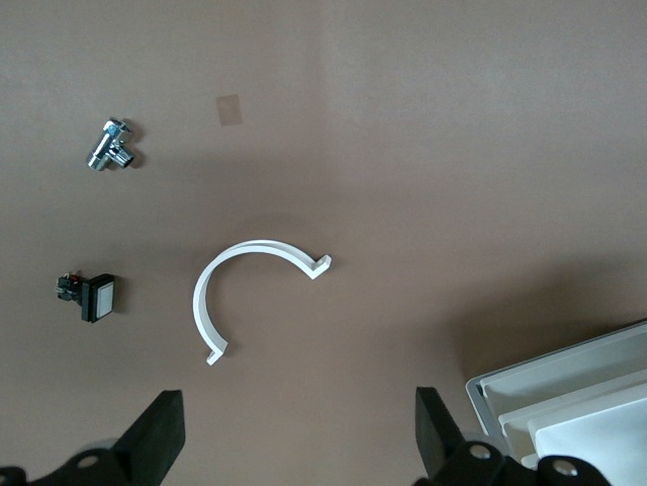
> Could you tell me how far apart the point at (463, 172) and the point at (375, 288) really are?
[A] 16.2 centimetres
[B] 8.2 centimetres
A
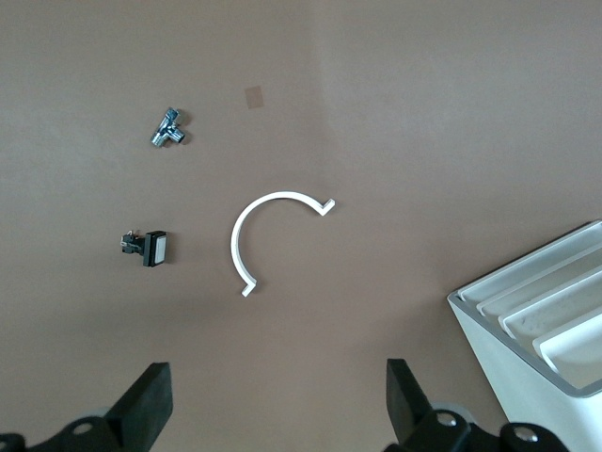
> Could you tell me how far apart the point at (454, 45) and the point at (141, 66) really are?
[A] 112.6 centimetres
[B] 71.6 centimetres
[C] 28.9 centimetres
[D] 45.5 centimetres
D
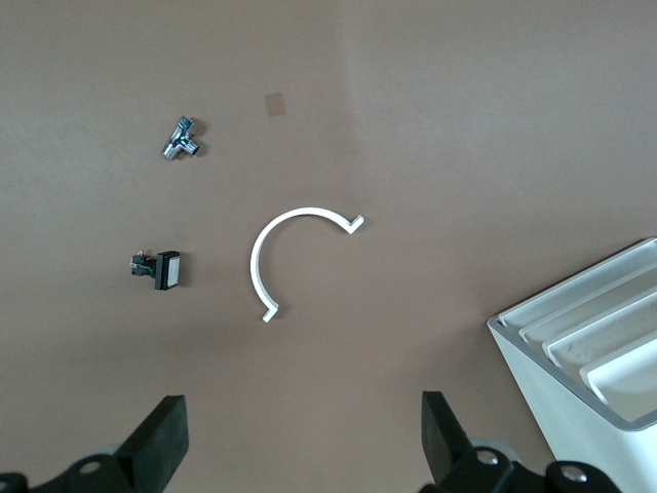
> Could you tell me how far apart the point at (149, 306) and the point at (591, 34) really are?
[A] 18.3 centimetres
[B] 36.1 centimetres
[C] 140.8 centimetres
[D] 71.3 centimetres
D
